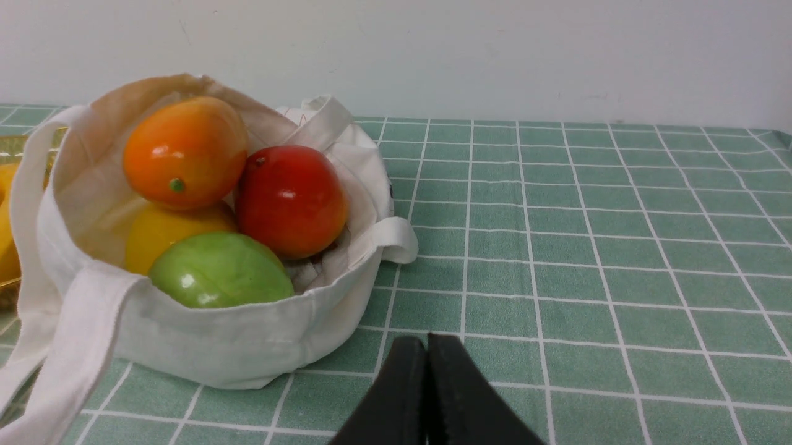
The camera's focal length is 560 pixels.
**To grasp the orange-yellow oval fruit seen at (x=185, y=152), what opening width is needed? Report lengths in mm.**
Roughly 74 millimetres.

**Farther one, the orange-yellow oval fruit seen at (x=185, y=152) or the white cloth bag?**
The orange-yellow oval fruit is the farther one.

